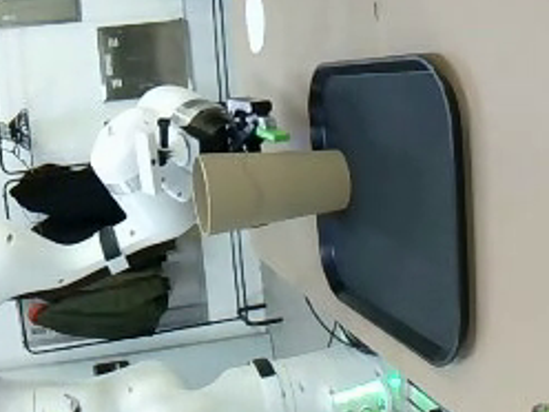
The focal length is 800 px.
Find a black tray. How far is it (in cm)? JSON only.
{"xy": [386, 111], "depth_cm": 73.2}
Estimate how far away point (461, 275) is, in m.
0.617
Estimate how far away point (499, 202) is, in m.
0.572
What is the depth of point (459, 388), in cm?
66.9
